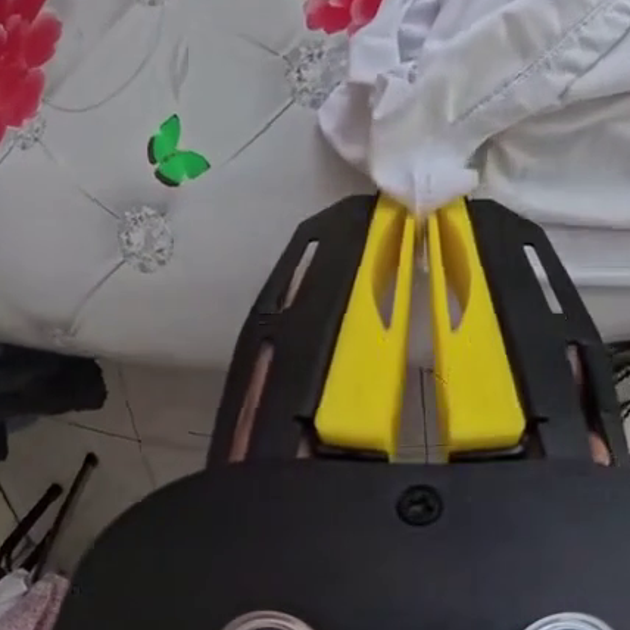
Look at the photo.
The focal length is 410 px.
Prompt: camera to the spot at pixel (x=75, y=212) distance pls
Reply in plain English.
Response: From where the picture was taken, the spot at pixel (x=75, y=212) is about 0.181 m away.

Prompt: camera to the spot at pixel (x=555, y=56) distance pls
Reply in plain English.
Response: From where the picture was taken, the spot at pixel (x=555, y=56) is about 0.106 m away.

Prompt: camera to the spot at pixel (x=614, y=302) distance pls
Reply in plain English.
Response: From where the picture was taken, the spot at pixel (x=614, y=302) is about 0.151 m away.

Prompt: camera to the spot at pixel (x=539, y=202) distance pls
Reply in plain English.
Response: From where the picture was taken, the spot at pixel (x=539, y=202) is about 0.135 m away.

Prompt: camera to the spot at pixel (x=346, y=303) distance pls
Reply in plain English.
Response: From where the picture was taken, the spot at pixel (x=346, y=303) is about 0.086 m away.

